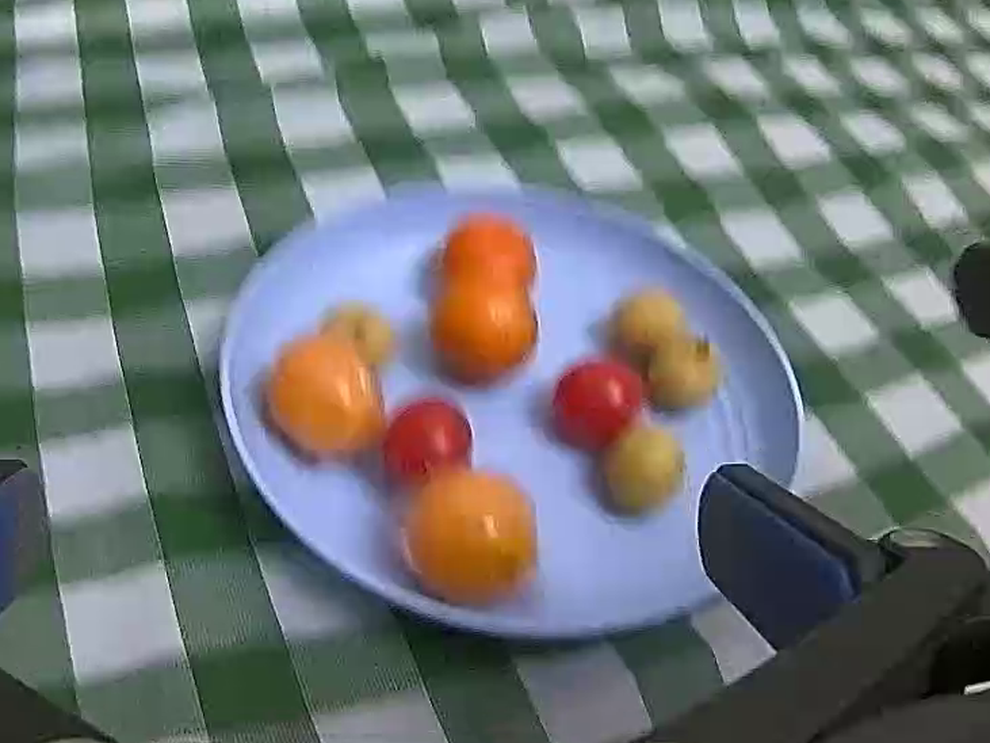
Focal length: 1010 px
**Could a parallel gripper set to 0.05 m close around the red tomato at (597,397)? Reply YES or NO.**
YES

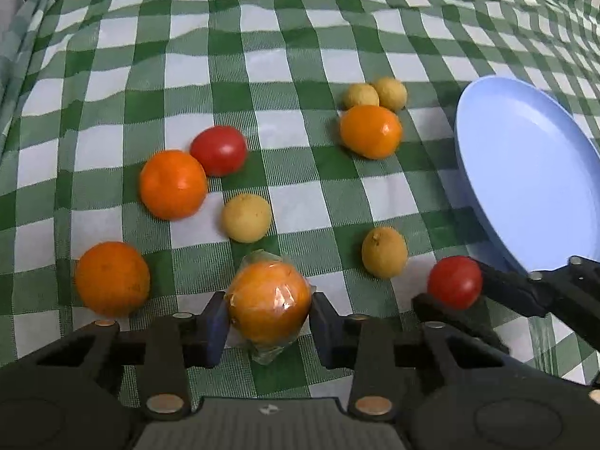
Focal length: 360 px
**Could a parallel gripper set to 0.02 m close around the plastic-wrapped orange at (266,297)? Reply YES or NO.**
NO

